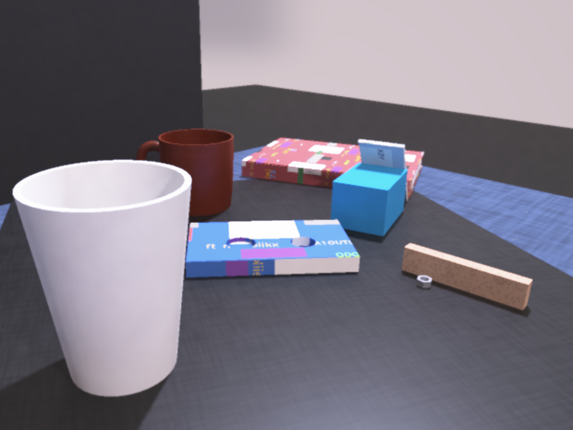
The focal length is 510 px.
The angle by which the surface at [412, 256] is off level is 90°.
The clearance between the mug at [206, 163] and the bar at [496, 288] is 18.9 centimeters.
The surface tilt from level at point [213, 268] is 90°.
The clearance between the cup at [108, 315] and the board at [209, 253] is 7.1 centimeters.
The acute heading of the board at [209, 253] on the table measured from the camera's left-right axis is 7°.
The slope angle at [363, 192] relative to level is 90°.
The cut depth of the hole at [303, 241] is 0.8 centimeters.
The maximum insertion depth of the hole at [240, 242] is 0.4 centimeters.
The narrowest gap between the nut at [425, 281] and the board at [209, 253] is 4.4 centimeters.
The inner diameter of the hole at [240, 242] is 2.3 centimeters.
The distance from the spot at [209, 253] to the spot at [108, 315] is 15.3 centimeters.
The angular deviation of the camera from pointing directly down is 69°.
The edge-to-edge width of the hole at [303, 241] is 2.0 centimeters.
